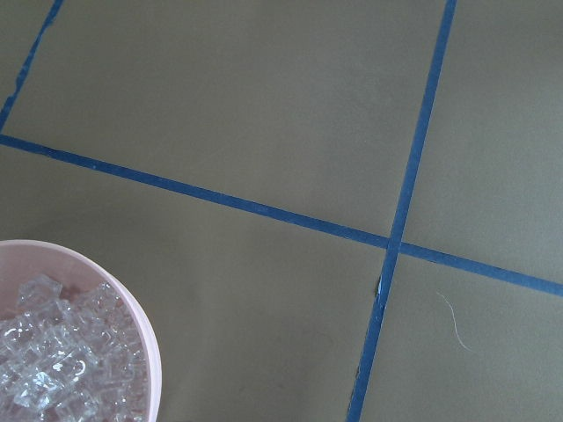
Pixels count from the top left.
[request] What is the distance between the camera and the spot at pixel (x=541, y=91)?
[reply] 38.1 cm
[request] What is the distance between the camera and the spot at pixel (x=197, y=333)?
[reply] 34.8 cm
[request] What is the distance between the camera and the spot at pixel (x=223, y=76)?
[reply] 40.4 cm
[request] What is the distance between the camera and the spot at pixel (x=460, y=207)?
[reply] 36.0 cm
